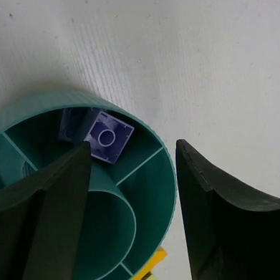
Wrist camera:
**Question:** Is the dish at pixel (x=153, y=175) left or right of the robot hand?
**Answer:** right

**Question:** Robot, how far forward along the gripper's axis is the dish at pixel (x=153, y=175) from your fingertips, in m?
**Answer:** around 0.027 meters

